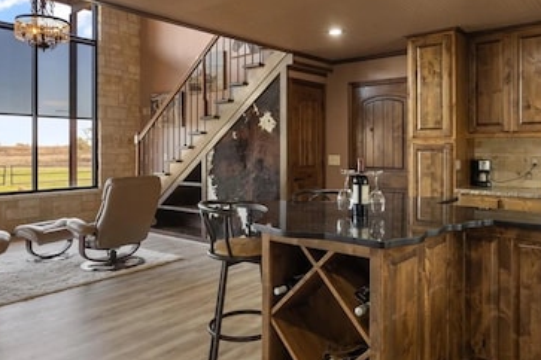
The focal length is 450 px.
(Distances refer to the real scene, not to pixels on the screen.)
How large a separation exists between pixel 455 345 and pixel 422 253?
80cm

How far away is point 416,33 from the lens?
457cm

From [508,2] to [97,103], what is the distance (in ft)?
23.3

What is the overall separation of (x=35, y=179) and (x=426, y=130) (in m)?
6.33

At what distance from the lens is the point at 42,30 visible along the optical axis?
541 centimetres

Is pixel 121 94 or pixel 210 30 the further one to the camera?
pixel 121 94

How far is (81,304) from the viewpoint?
161 inches

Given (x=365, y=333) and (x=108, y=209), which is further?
(x=108, y=209)

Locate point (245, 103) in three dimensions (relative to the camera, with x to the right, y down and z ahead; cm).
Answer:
(-34, -109, 629)

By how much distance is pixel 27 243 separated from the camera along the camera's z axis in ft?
18.1

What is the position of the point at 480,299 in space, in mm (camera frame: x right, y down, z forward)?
(1190, 674, 2500)

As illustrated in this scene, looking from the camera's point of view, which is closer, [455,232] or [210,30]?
[455,232]

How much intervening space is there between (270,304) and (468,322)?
46.1 inches

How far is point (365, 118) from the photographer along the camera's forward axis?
5944mm

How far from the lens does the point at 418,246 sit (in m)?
2.15

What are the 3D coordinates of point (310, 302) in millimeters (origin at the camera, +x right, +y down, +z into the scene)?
(232, 685, 2536)

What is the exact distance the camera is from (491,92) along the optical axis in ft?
14.5

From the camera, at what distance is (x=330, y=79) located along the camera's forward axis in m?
6.28

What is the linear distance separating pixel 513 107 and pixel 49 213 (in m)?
6.98

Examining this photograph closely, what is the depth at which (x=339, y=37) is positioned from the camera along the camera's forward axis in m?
4.95

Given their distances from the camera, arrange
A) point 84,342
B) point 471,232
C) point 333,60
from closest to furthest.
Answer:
1. point 471,232
2. point 84,342
3. point 333,60

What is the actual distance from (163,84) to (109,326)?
637 cm

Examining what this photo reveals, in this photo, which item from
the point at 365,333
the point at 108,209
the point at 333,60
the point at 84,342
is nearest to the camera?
the point at 365,333
